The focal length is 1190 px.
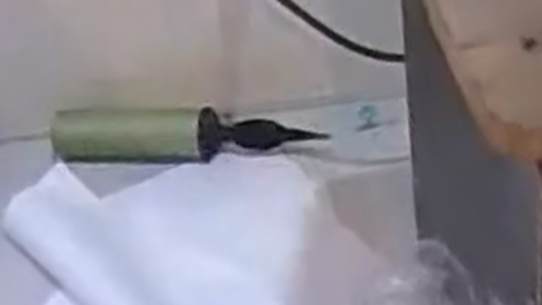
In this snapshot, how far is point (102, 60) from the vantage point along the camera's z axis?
3.851ft

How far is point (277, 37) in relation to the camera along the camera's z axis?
3.713 feet

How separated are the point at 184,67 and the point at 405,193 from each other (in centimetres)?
25.1

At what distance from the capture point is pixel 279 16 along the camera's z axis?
1.117 metres

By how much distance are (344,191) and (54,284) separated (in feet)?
0.958

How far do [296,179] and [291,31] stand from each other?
14.3 centimetres

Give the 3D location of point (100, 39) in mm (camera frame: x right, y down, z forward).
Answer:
(-168, -112, 1163)

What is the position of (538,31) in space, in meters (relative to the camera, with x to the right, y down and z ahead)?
(0.126, -0.057, 0.563)

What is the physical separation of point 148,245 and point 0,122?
228 millimetres

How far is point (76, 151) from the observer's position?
1.209 m

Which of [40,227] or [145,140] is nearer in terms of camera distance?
[40,227]

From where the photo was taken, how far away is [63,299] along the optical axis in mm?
1036

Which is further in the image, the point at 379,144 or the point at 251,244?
the point at 379,144

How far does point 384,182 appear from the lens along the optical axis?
115.0cm

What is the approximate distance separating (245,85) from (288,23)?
9.3 centimetres

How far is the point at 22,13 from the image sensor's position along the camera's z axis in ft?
3.662

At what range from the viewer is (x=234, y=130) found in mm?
1200

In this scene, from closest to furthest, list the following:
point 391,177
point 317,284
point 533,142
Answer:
point 533,142 → point 317,284 → point 391,177

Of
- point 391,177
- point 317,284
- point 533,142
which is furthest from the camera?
point 391,177

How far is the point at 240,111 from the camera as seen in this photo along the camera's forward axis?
1.201 metres

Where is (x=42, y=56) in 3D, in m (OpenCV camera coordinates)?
(-0.224, -0.094, 1.151)

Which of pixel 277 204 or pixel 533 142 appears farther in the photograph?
pixel 277 204

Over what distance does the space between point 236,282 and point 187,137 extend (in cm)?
20.1
